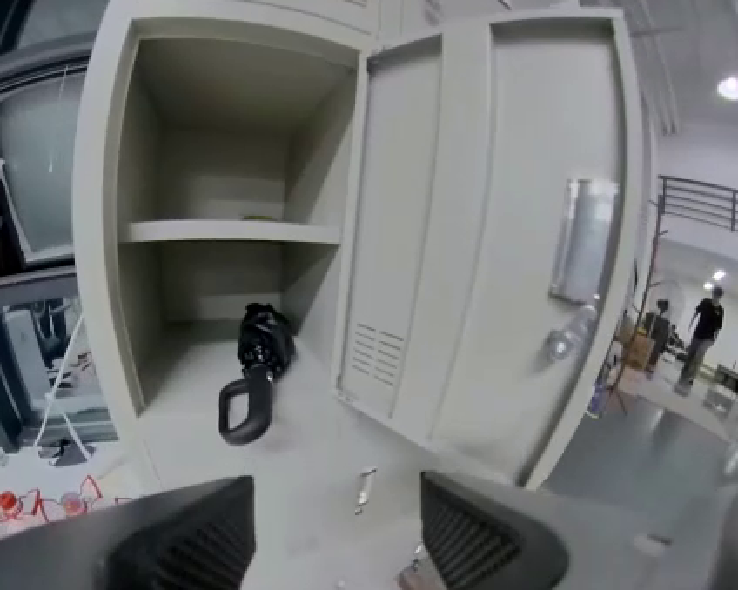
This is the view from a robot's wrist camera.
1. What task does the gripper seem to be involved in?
Storing or retrieving an item in a cabinet
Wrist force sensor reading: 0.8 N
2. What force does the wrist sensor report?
0.8 N
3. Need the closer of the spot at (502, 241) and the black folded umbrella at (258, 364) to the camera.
spot at (502, 241)
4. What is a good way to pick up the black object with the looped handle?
Grasp it by its handle
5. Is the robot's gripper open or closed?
The gripper is open.
